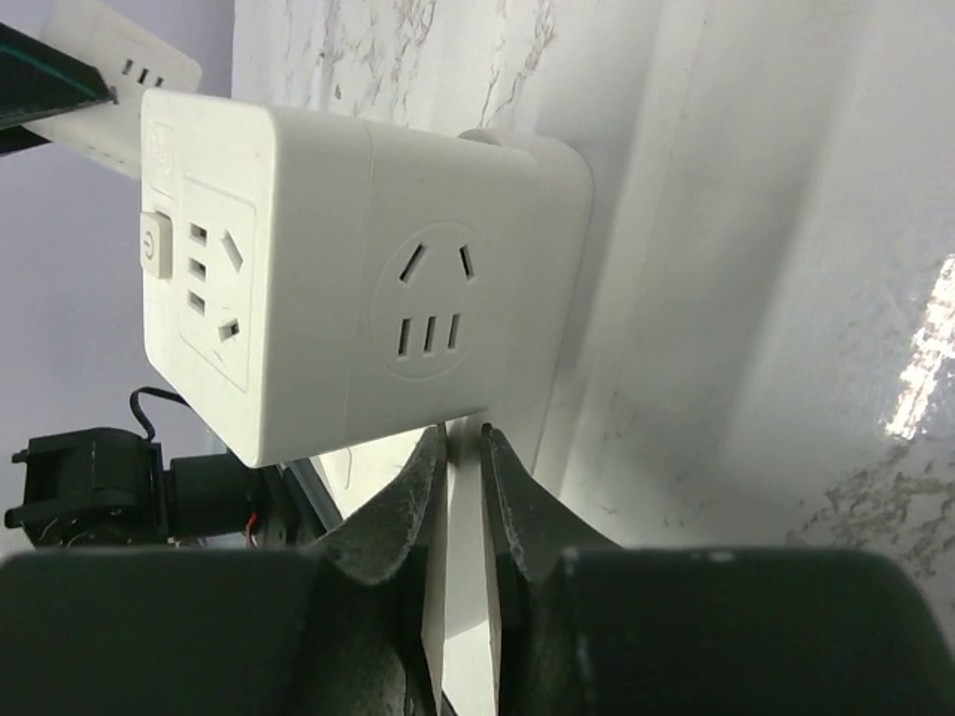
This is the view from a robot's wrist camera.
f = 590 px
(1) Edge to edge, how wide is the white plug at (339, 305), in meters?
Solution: 0.059 meters
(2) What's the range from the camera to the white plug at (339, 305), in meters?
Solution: 0.100 meters
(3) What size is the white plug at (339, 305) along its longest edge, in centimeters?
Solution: 9.2 centimeters
